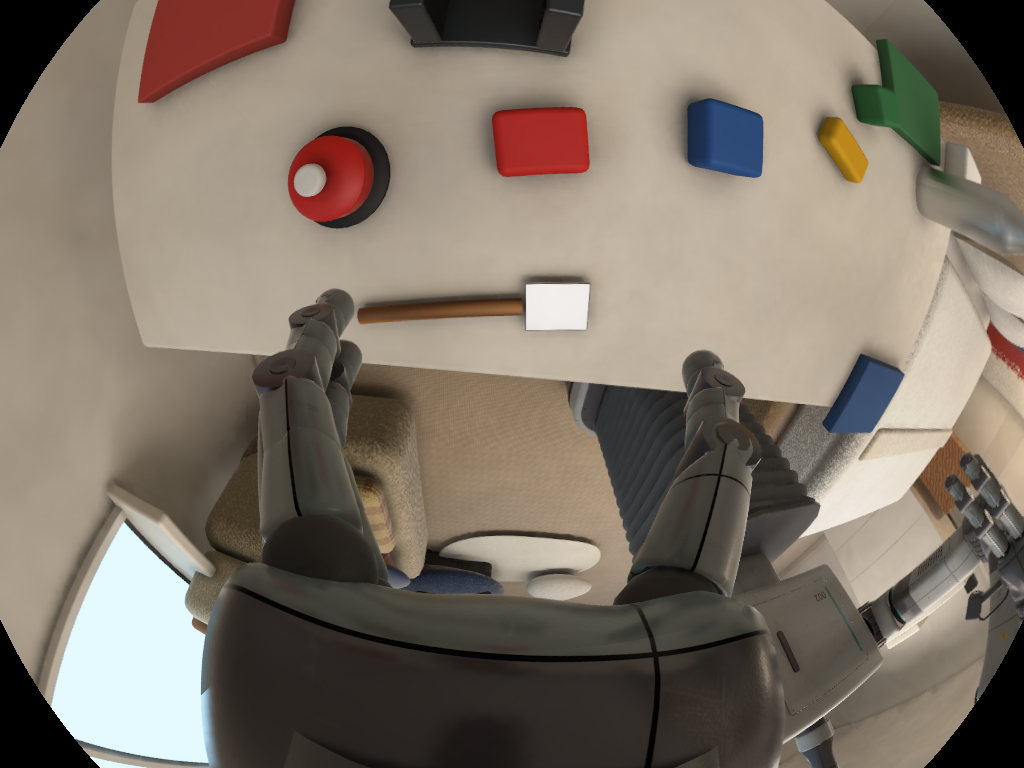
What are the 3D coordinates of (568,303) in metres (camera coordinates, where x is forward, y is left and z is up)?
(0.325, -0.056, 0.079)

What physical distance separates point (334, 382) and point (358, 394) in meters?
1.41

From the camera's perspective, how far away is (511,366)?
38.0 centimetres

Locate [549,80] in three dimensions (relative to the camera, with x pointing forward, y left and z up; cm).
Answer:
(21.3, -3.3, 26.7)

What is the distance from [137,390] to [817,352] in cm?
154.1

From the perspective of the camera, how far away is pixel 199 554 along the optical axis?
0.52m

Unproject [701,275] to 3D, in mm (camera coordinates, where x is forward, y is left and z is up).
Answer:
(318, -207, 118)

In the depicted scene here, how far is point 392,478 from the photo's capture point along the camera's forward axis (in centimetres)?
109.2

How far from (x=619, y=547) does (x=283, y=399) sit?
2.55 meters

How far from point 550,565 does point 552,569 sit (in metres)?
0.08

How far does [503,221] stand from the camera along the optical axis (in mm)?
291

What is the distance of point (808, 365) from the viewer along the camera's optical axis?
1.259ft

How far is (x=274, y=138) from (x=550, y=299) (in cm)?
34.1

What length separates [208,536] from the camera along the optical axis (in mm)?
647

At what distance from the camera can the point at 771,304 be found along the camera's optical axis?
13.09 inches

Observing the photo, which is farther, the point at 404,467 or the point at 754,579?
the point at 404,467

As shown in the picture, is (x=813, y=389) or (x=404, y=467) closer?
(x=813, y=389)

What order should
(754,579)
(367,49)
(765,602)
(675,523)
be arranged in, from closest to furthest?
(675,523) < (367,49) < (765,602) < (754,579)

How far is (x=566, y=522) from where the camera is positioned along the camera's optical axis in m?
1.94

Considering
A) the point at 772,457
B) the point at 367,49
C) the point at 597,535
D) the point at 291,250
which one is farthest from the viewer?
the point at 597,535

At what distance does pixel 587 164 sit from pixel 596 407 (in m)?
0.94

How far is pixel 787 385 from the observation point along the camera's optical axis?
40.4cm

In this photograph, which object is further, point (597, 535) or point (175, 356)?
point (597, 535)
